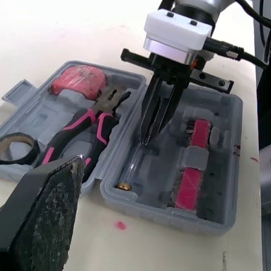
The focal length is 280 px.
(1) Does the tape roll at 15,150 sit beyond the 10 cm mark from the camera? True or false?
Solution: true
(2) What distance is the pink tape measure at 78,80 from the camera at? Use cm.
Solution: 34.4
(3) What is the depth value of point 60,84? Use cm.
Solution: 33.8
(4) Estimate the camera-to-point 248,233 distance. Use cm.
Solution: 22.8
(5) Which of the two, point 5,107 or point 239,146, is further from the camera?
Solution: point 5,107
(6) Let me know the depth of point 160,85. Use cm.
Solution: 27.3
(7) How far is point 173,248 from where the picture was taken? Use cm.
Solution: 21.8
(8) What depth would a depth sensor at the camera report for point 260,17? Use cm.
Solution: 27.1
